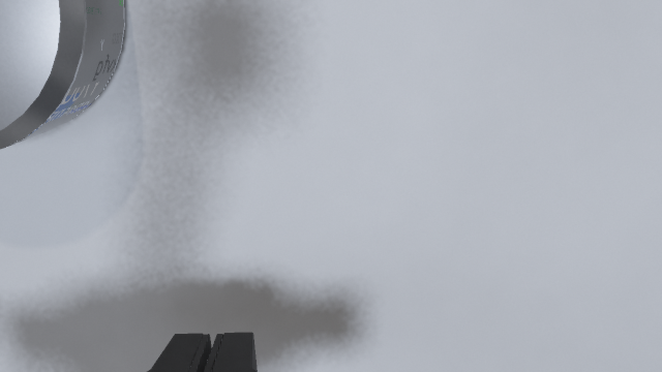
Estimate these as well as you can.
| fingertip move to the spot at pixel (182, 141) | Left by 1.7 centimetres, up by 5.7 centimetres and forward by 4.3 centimetres. |
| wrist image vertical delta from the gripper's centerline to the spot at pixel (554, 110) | Up by 6.6 centimetres. |
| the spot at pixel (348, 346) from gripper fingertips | 6.6 centimetres. |
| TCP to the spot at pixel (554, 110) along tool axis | 4.8 centimetres. |
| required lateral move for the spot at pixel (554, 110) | Right. |
